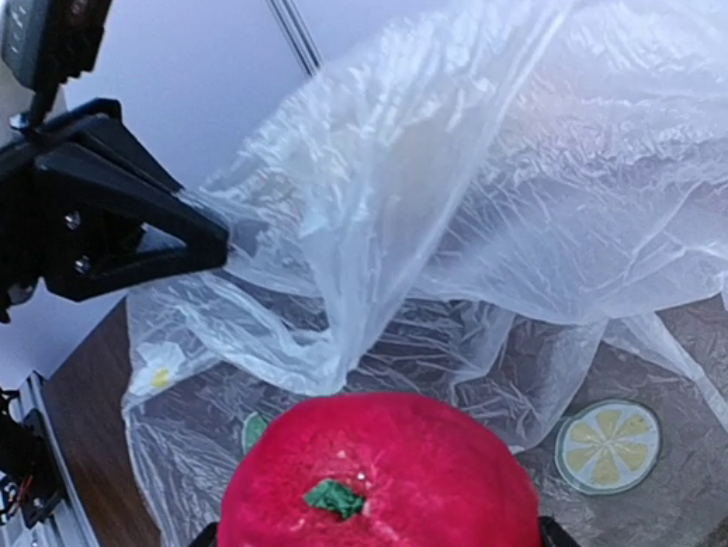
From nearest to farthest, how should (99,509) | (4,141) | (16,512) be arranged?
(4,141), (99,509), (16,512)

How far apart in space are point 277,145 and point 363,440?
0.11 m

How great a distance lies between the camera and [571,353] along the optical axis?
11.46 inches

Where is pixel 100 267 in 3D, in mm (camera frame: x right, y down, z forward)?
(-108, -3, 175)

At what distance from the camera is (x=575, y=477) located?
0.23 m

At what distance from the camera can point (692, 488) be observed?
19.9 centimetres

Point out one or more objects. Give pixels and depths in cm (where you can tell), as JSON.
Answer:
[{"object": "round red toy fruit", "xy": [380, 515], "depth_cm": 6.6}, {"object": "large transparent crinkly plastic bag", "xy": [512, 228]}]

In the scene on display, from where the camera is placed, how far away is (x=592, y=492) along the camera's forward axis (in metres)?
0.22

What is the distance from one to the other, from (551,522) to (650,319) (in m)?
0.26

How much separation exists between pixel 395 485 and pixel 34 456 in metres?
0.56

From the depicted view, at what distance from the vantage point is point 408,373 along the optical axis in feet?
1.13

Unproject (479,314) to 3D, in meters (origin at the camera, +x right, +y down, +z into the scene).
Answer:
(0.088, 0.031, 0.354)

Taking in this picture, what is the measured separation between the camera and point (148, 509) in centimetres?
34.3

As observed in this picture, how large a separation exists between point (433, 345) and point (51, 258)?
267 mm

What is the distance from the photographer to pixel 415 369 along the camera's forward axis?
1.130 feet

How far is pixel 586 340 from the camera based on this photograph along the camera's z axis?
0.947 ft

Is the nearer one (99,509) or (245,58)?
(99,509)

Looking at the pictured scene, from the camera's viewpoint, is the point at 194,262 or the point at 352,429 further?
the point at 194,262
